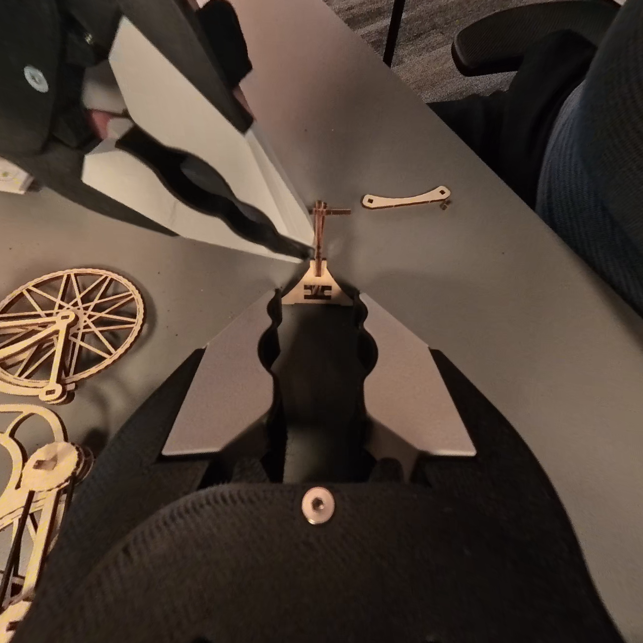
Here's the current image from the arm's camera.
* **camera range to the spot at pixel 244,403 (centimeters):** 7.4
* **farther object (the spot at pixel 442,296 | the spot at pixel 567,208):** spot at pixel 567,208
* **the spot at pixel 597,285 range from camera (centimeters):** 15.9
* **direct distance the spot at pixel 597,285–the spot at pixel 442,296 (centimeters):** 9.4
* **farther one between the spot at pixel 574,465 and the spot at pixel 462,452:** spot at pixel 574,465
* **the spot at pixel 41,5 distance to camera (centimeters):** 7.2
